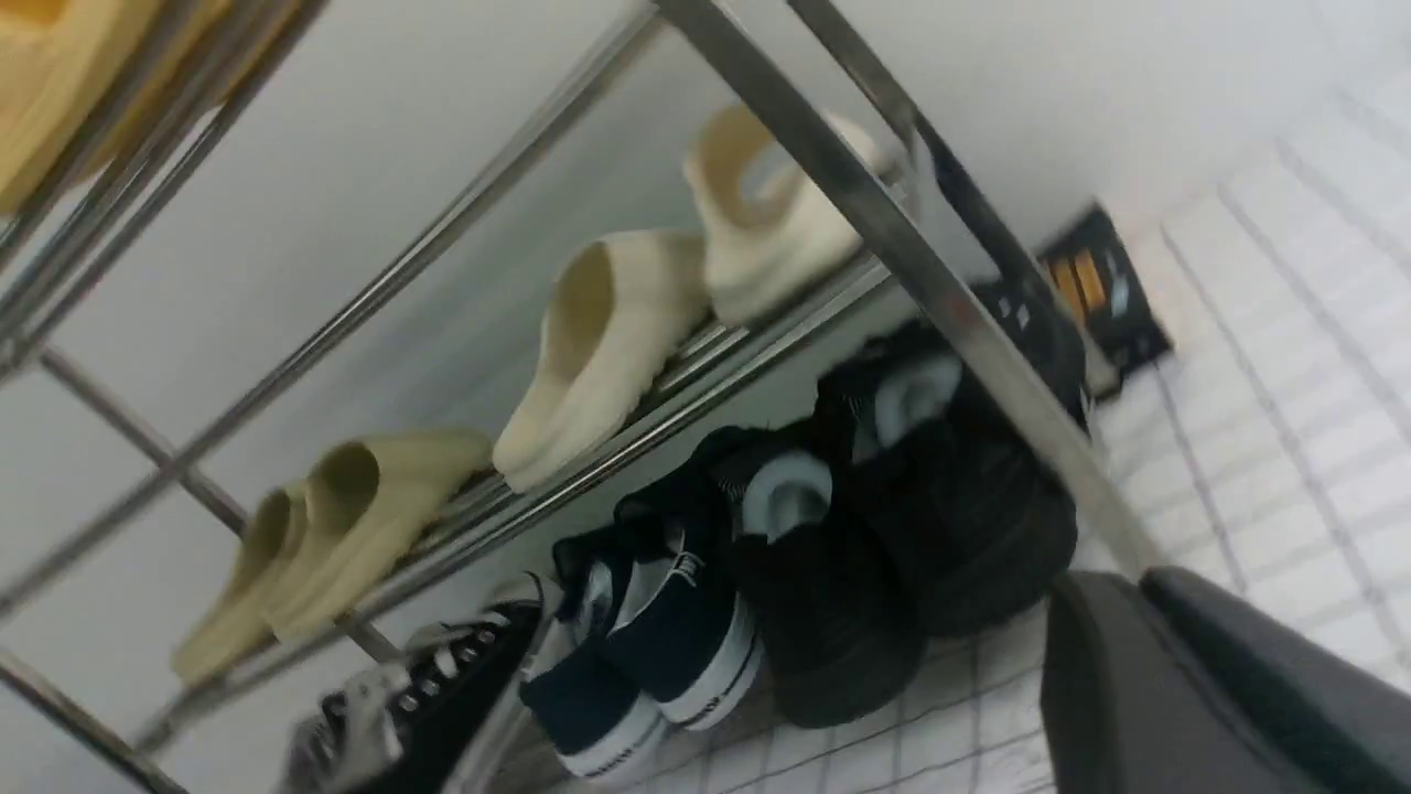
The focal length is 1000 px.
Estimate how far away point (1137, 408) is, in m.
0.623
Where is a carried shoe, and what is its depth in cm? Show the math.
Position in the image: (624, 312)
Edge pixels: (499, 470), (681, 233)
Apparent size = √((681 − 499)² + (470 − 233)²) = 299 px
Real size ≈ 17.9 cm
Distance from the camera = focal length × real size / apparent size = 1000 × 17.9 / 299 = 59.9 cm
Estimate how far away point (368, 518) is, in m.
0.638
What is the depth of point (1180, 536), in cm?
52.0
